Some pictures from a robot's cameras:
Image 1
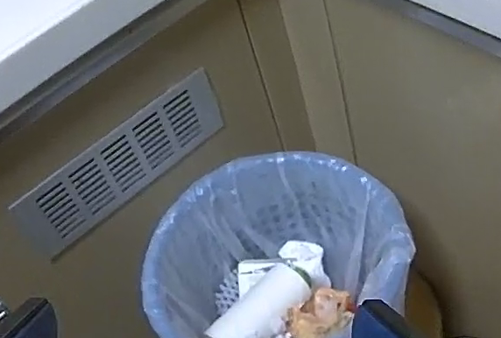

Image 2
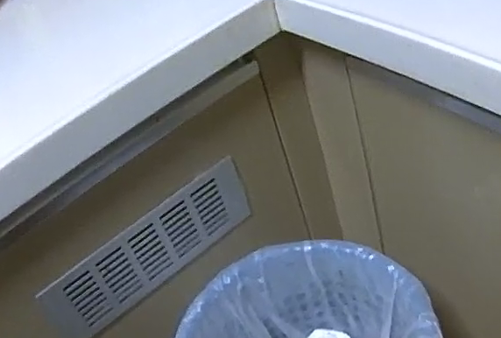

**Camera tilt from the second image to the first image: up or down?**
Down

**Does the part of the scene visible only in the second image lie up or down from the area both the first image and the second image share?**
Up

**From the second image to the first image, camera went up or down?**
Down

